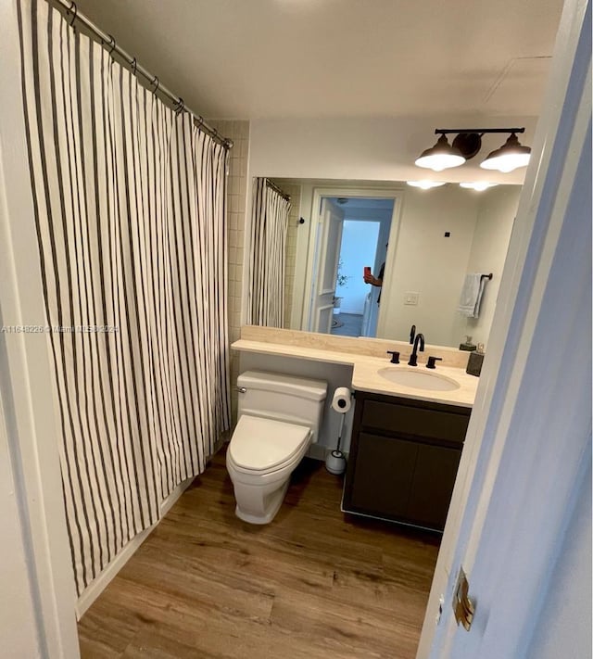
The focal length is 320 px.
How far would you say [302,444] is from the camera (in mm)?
1743

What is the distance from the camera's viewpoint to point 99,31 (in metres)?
1.03

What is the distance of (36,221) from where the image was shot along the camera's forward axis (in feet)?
2.89

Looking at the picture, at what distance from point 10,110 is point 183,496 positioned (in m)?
1.88

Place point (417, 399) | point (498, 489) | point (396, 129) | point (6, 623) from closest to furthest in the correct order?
point (498, 489) → point (6, 623) → point (417, 399) → point (396, 129)

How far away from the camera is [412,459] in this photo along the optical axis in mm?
1589

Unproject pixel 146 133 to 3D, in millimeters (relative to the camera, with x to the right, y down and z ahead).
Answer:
(-607, -793, 1290)

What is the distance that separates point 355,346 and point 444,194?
105 centimetres

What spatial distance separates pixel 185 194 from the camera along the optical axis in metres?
1.57

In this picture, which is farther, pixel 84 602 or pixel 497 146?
pixel 497 146

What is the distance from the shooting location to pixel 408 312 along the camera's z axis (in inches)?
79.3

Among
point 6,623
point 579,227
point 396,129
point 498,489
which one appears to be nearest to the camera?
point 579,227

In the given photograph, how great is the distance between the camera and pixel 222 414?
87.0 inches

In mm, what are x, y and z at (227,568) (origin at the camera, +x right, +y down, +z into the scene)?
(-316, 1095, 1457)

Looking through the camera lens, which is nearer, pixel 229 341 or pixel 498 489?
pixel 498 489

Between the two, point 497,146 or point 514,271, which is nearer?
point 514,271

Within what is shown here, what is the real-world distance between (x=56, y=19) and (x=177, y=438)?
166cm

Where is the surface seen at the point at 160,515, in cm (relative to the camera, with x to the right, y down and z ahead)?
(-72, 98, 168)

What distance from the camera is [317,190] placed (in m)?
2.03

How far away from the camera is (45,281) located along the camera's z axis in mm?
927

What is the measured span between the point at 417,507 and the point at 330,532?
48 cm

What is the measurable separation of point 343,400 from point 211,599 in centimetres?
108

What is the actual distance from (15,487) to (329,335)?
5.51 ft
